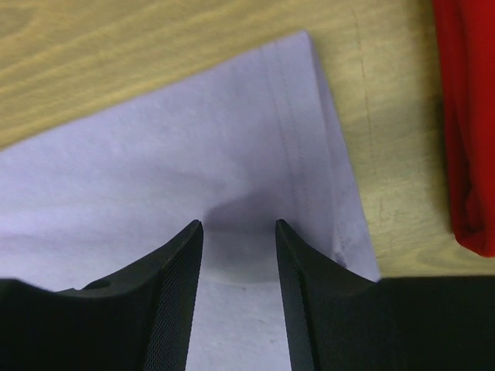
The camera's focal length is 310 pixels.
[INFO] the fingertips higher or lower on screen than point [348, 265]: Higher.
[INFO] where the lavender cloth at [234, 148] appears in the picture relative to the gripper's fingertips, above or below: Above.
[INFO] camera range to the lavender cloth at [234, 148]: 0.147 meters.
